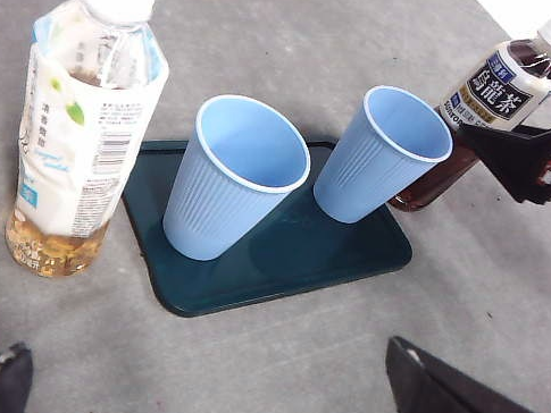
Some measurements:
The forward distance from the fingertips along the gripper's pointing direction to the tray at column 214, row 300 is 24 centimeters.
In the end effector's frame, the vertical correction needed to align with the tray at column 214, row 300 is 11 centimeters down.
